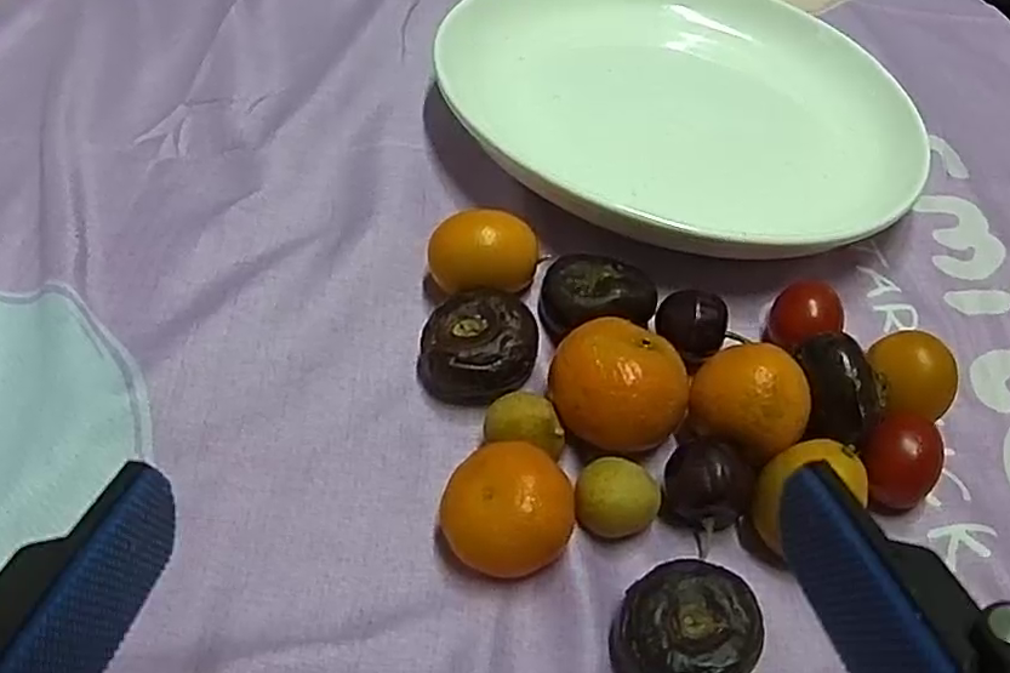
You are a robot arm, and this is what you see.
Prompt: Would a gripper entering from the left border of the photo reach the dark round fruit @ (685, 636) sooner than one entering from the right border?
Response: no

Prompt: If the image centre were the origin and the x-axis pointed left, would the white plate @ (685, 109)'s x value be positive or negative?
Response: negative

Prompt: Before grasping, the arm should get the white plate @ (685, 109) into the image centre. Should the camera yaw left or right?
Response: right

